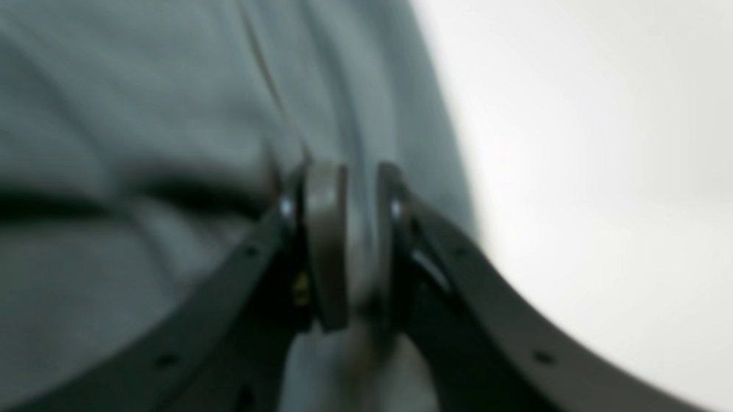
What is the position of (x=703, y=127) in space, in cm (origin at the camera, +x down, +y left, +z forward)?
(-3.3, -14.0, 17.0)

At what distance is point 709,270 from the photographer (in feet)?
0.524

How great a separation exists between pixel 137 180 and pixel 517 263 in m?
0.134

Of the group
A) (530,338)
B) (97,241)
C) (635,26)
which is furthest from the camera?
(635,26)

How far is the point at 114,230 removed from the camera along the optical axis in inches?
4.91

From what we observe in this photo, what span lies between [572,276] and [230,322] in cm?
13.4

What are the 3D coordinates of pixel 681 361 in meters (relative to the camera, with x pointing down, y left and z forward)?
(0.060, -0.120, 0.152)

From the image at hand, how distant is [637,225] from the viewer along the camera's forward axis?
0.521 ft

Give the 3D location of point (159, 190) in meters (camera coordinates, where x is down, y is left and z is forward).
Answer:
(-0.005, 0.065, 0.126)

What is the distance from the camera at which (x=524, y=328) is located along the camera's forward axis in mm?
62

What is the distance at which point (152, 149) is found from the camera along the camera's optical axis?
0.412 feet

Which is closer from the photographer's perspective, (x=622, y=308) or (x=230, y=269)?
(x=230, y=269)

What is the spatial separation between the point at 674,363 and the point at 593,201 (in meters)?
0.069

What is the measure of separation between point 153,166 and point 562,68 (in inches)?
6.16

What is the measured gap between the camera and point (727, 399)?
0.498 feet

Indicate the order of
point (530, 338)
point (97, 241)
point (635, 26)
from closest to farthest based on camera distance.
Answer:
point (530, 338) < point (97, 241) < point (635, 26)

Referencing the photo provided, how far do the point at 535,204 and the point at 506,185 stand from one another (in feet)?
0.044

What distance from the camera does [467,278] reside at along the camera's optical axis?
7.4 centimetres

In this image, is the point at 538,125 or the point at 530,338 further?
the point at 538,125

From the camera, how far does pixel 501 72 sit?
6.32 inches

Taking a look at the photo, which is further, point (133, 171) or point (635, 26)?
point (635, 26)

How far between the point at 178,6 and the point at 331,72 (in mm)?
57

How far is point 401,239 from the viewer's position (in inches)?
3.59
